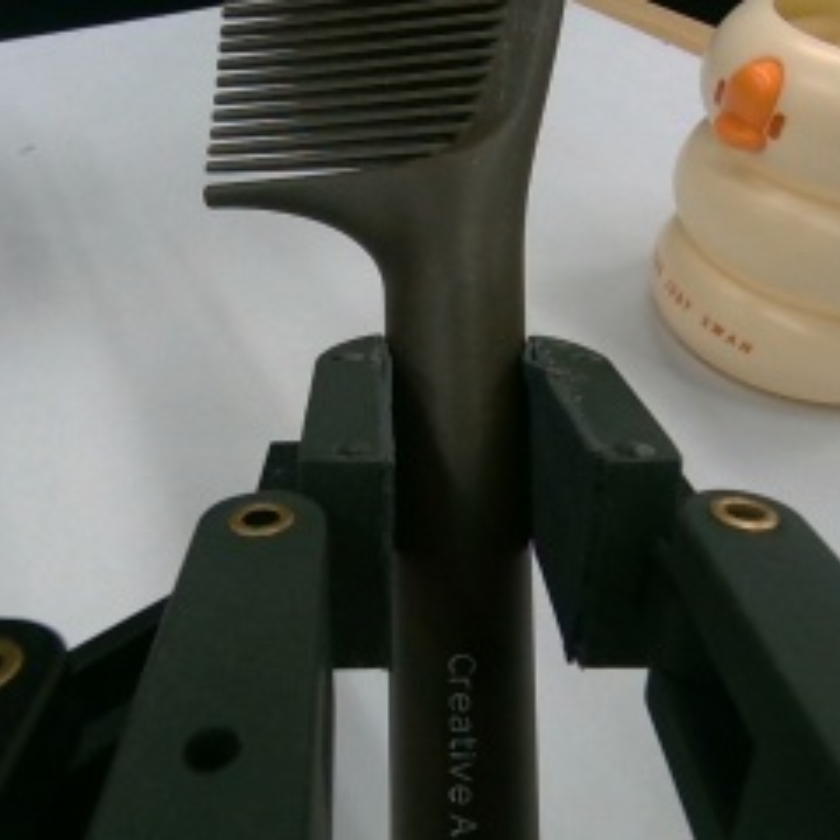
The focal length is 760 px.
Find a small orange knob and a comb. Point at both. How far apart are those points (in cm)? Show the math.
Small orange knob: at (750, 120), depth ~ 19.2 cm
Comb: at (379, 96), depth ~ 10.5 cm
Offset across the image ~ 9.7 cm
Depth offset = 19.2 - 10.5 = 8.7 cm
Total distance = sqrt(offset across the image**2 + depth offset**2) = sqrt(9.7**2 + 8.7**2) = 13.0 cm
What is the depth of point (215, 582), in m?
0.065
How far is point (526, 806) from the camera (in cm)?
9.8
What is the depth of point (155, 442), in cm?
22.6
